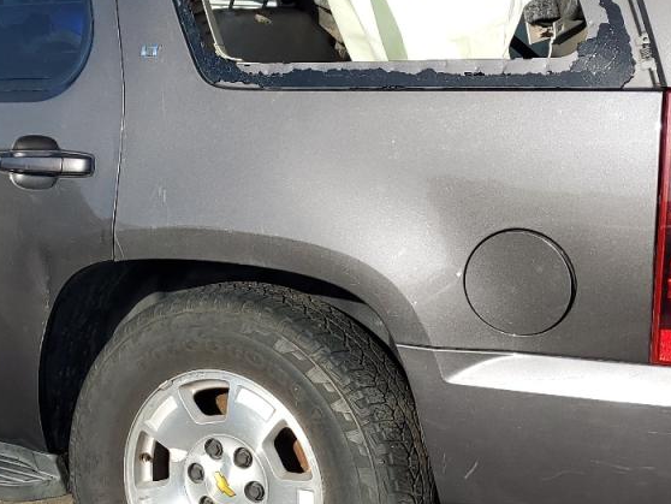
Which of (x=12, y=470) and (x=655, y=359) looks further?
(x=12, y=470)

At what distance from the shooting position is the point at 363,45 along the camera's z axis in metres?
2.97

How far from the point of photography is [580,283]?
245 cm

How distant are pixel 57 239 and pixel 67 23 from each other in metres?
0.55

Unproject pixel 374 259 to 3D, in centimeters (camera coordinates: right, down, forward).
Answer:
(8, 1, 257)

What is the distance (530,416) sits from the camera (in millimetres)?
2505

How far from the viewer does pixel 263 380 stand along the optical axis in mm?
2699

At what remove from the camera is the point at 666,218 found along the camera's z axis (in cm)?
240

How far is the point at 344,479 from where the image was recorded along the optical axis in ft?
8.67

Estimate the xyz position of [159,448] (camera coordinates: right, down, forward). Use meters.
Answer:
(-0.41, 0.45, 2.92)

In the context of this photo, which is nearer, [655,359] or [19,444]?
[655,359]

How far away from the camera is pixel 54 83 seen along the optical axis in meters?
2.99

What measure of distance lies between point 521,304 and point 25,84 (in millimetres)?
1359

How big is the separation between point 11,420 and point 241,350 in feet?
2.62

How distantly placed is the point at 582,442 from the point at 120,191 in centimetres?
113

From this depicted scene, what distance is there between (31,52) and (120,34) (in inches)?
13.5

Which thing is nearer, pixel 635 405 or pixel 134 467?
pixel 635 405

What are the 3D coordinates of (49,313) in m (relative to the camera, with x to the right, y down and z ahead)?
(-0.69, 0.15, 3.00)

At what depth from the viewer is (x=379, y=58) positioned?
2.93 m

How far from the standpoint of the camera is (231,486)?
9.26ft

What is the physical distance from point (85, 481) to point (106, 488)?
61 millimetres
